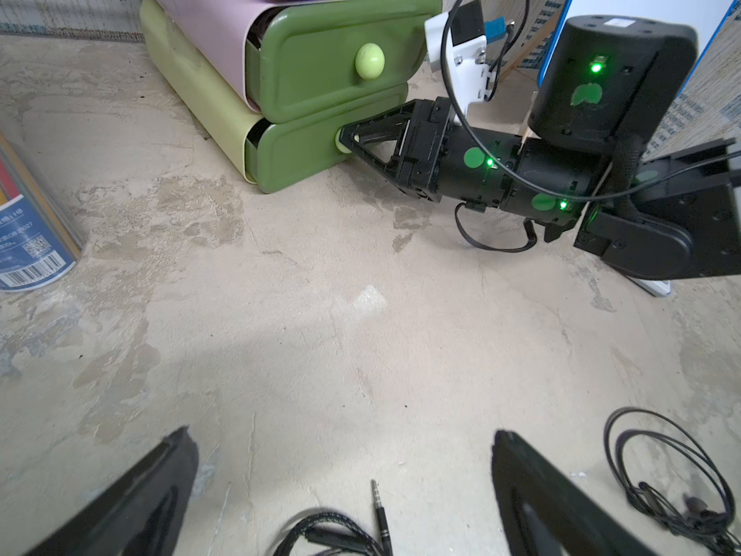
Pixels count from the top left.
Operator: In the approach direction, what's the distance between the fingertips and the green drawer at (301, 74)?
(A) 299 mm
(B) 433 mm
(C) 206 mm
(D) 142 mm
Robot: (C)
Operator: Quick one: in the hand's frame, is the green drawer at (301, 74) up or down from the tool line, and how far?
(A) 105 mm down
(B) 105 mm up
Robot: (B)
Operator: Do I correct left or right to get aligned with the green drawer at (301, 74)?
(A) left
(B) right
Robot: (A)
